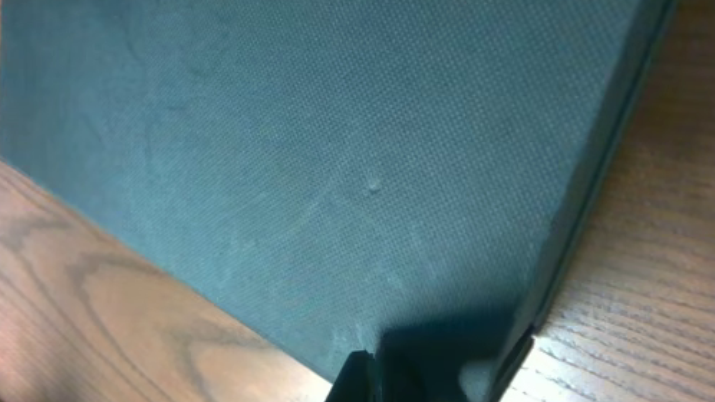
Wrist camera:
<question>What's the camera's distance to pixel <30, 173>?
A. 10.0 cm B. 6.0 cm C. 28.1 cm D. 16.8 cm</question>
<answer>D. 16.8 cm</answer>
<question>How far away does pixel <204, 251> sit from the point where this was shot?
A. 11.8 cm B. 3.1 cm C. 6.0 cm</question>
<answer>A. 11.8 cm</answer>
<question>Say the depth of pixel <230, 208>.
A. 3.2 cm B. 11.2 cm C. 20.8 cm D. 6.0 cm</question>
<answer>B. 11.2 cm</answer>
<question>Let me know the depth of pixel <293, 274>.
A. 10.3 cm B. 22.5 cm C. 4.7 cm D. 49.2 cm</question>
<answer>A. 10.3 cm</answer>
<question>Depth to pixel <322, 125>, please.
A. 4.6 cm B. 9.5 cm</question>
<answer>B. 9.5 cm</answer>
